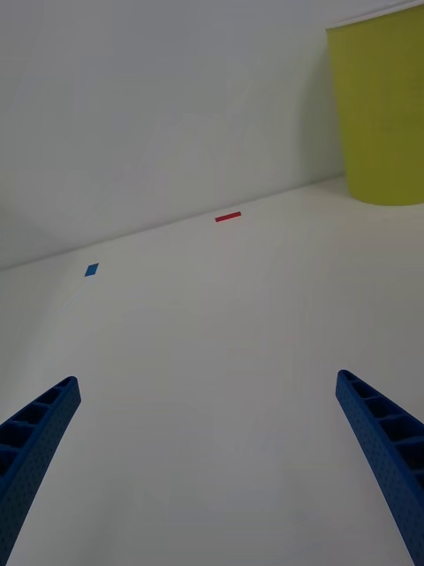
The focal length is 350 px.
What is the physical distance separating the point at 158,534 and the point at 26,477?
0.154 metres

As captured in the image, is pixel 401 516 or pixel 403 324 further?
pixel 403 324

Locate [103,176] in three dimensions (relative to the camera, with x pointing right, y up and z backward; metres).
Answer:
(-0.181, 0.183, -0.585)

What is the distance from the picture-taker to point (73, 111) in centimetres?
53.2

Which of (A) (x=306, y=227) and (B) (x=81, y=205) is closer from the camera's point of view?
(A) (x=306, y=227)

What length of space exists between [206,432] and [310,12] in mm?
571

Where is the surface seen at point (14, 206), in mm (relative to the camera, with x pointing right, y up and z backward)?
(-344, 138, -605)

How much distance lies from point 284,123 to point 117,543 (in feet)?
1.915

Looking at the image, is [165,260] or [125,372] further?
[165,260]

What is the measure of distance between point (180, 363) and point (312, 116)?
18.24 inches

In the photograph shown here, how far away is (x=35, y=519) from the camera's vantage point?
246 millimetres

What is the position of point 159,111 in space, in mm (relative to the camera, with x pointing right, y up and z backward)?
(-80, 270, -539)

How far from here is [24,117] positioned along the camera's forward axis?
53.2 centimetres

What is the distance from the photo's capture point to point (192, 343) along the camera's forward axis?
1.191 feet

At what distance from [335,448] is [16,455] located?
0.204 meters

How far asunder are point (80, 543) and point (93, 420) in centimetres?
9.7

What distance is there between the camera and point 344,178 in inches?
24.30

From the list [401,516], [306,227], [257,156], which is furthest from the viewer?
[257,156]

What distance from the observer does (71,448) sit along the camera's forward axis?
287 mm

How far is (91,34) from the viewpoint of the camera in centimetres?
48.5

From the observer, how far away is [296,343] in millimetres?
326

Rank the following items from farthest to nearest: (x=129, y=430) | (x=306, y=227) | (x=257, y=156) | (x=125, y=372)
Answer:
(x=257, y=156)
(x=306, y=227)
(x=125, y=372)
(x=129, y=430)

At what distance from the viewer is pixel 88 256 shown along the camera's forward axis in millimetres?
618
